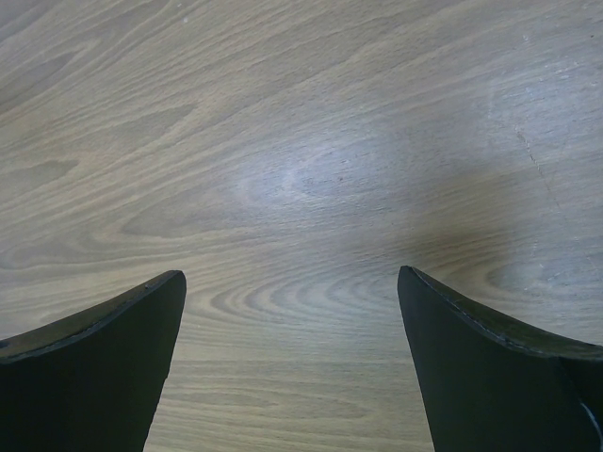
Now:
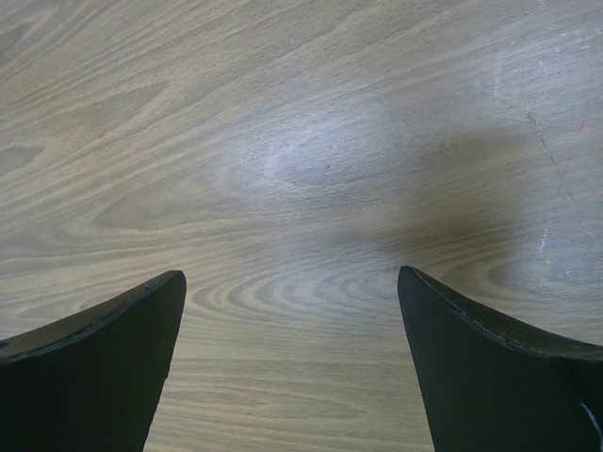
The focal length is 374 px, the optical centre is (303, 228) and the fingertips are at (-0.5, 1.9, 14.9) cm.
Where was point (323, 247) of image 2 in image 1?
[335, 252]
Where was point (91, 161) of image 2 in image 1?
[122, 174]
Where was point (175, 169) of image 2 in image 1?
[200, 182]
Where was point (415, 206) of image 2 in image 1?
[420, 214]
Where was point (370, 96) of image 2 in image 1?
[379, 117]
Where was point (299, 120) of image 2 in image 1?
[315, 137]
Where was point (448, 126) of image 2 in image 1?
[448, 143]
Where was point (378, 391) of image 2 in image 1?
[385, 389]
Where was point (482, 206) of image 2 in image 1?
[480, 214]
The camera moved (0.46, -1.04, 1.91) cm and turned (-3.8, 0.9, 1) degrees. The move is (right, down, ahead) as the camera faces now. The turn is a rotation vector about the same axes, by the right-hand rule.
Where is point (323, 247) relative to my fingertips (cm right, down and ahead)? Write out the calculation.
Match in image 1: (335, 252)
Lens distortion: small
Corrected for the turn = (335, 252) rotated by (3.8, -0.9, -1) degrees = (329, 227)
Disparity in y = 227 - 247 = -20 px
Pixels from centre = 227 - 228 = -1 px
Depth = (focal length * move down - pixels from centre * move ahead) / disparity = (374 * (-1.04) - (-1) * 1.91) / (-20) = (-388.96 - (-1.91)) / (-20) = -387.05 / (-20) = 19.4 cm
Right of the camera = (x - centre x) * depth / focal length = (323 - 303) * 19.4 / 374 = 1.0 cm
Down from the camera = (y - centre y) * depth / focal length = (247 - 228) * 19.4 / 374 = 1.0 cm
From the fingertips = (right, down, depth) - fingertips = (1.0, 1.0, 19.4) - (-0.5, 1.9, 14.9) = (1.5, -0.9, 4.5) cm
If I closed now, would that point be between the fingertips? no
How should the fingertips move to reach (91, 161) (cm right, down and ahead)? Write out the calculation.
Match in image 1: (122, 174)
Lens distortion: small
Corrected for the turn = (122, 174) rotated by (3.8, -0.9, -1) degrees = (111, 151)
Disparity in x = 111 - 91 = 20 px
Pixels from centre = 111 - 303 = -192 px
Depth = (focal length * move right - pixels from centre * move ahead) / disparity = (374 * 0.46 - (-192) * 1.91) / 20 = (172.04 - (-366.72)) / 20 = 538.76 / 20 = 26.9 cm
Right of the camera ~ -15.4 cm
Down from the camera ~ -4.9 cm
From the fingertips = (right, down, depth) - fingertips = (-15.4, -4.9, 26.9) - (-0.5, 1.9, 14.9) = (-14.9, -6.8, 12.0) cm
If I closed now, would that point be between the fingertips? no
